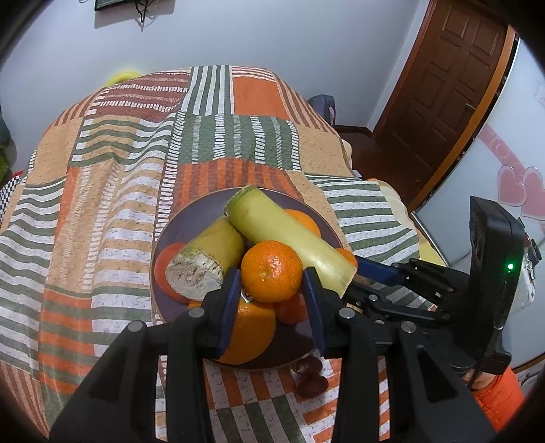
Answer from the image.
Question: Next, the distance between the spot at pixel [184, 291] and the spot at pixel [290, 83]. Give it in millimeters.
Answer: 1509 mm

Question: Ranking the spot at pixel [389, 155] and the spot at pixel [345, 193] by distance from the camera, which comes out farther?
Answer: the spot at pixel [389, 155]

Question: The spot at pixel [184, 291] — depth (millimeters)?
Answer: 118 mm

